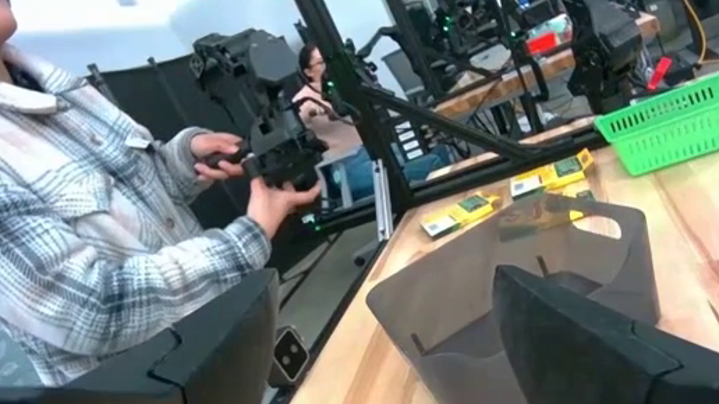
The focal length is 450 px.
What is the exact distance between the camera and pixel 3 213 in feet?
1.55

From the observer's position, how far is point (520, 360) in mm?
96

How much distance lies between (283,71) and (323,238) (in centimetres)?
37.3

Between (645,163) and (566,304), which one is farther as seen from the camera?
(645,163)

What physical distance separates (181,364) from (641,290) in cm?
33.2

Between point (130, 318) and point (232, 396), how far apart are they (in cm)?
49.6

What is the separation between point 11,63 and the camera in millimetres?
693

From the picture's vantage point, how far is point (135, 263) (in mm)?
526

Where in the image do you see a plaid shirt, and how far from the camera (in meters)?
(63,231), 0.501 meters

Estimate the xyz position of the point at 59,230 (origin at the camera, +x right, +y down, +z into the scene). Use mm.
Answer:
(-335, 32, 495)

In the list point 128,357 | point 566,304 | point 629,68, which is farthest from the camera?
point 629,68

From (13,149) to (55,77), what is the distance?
21.4 centimetres

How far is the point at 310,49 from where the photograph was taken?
801mm

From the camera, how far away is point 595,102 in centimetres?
64.7

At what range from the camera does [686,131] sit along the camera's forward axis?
1.663ft

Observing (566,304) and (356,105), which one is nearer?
(566,304)

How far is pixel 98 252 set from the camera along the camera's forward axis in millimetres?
518

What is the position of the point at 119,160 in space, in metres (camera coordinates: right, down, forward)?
(-0.368, -0.062, 0.686)
